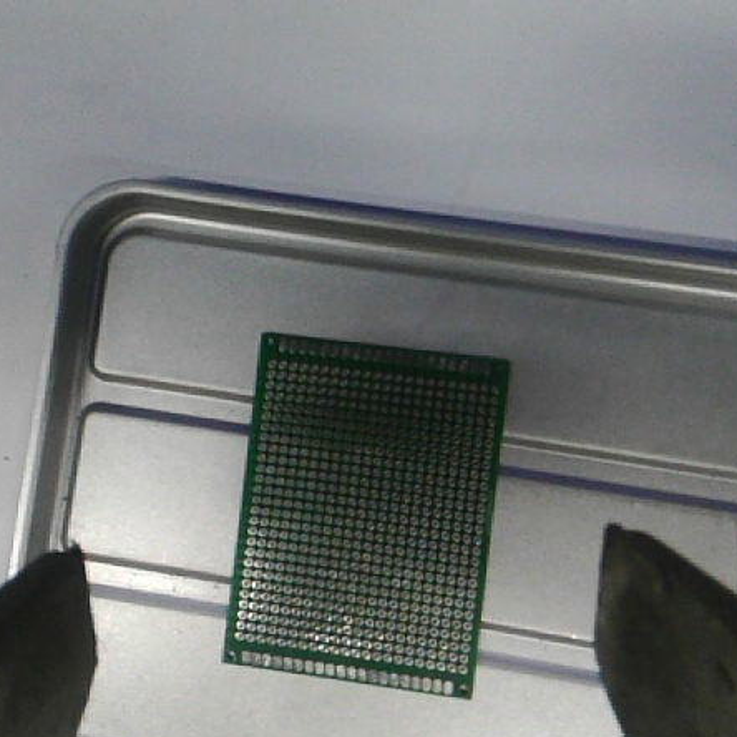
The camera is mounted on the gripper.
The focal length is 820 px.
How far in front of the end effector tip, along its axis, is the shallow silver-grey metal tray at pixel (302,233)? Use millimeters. 100 mm
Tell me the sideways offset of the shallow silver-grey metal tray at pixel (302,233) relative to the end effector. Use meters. 0.010 m left
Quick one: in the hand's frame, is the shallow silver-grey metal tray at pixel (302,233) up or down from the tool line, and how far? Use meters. 0.034 m up
